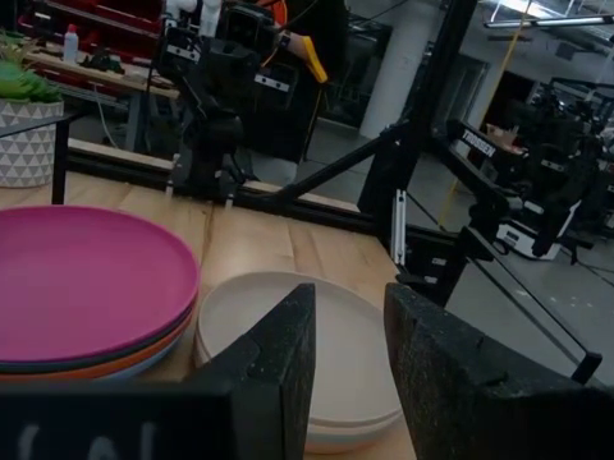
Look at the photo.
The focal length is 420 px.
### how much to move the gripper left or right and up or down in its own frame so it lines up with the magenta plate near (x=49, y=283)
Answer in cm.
You'd move 22.3 centimeters to the left and 9.2 centimeters down.

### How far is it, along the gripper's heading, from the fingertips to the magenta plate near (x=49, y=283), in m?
Roughly 0.194 meters.

